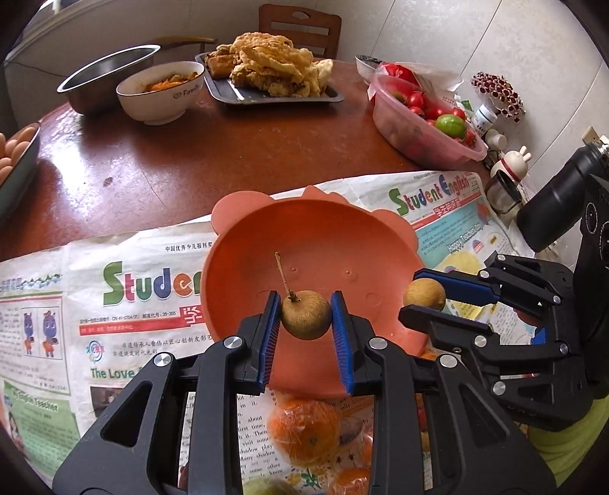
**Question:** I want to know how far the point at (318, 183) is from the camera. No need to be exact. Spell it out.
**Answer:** two hundred twenty-three millimetres

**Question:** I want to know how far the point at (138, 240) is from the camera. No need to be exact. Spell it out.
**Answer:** one hundred forty-one millimetres

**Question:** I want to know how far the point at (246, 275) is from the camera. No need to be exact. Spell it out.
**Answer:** one hundred forty-nine millimetres

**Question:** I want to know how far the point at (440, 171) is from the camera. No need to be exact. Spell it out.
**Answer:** two hundred seventy-four millimetres

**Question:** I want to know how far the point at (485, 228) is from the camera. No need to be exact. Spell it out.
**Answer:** two hundred sixty-eight millimetres

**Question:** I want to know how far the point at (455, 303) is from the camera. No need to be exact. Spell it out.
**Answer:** one hundred eighty-nine millimetres

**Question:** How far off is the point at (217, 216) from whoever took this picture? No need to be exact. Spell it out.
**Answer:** one hundred forty-six millimetres

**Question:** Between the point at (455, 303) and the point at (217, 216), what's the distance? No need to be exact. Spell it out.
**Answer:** two hundred twenty-one millimetres

